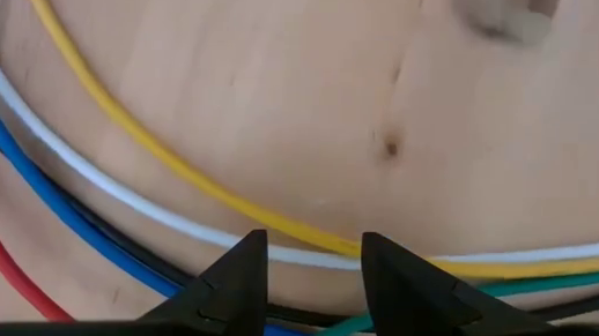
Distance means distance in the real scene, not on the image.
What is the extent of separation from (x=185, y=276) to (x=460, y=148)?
105 millimetres

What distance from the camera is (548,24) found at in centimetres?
13.7

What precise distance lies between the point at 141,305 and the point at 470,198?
12.0 cm

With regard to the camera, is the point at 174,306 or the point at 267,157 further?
the point at 267,157

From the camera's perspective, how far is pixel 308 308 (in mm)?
128

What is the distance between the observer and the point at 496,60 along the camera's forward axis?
5.35 inches

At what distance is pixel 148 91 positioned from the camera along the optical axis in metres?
0.13

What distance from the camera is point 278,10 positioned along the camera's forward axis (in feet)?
0.43

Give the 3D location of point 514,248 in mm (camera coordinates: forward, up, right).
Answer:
(134, -29, 76)

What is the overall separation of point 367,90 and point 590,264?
3.89 inches

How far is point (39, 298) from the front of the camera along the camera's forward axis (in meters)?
0.12

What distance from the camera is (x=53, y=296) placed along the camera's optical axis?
12.2 cm

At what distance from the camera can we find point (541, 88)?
0.14 m

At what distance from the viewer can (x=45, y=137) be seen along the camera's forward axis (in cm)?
12.3

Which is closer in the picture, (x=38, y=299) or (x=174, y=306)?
(x=174, y=306)

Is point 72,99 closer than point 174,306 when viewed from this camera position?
No

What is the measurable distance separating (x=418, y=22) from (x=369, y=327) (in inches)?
4.19

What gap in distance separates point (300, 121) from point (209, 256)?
0.06 metres

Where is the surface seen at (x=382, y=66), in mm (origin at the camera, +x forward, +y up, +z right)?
(133, 35, 29)

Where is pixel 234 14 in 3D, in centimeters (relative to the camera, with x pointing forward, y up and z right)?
(13.0, 5.3, -2.3)
